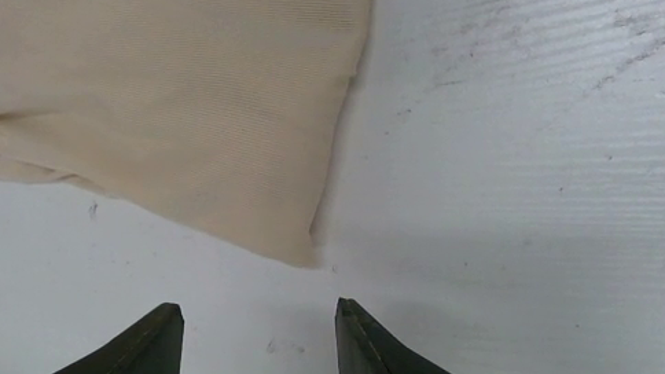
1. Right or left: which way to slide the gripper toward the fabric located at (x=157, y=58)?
left
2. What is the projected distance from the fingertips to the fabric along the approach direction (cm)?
approx. 13.3 cm
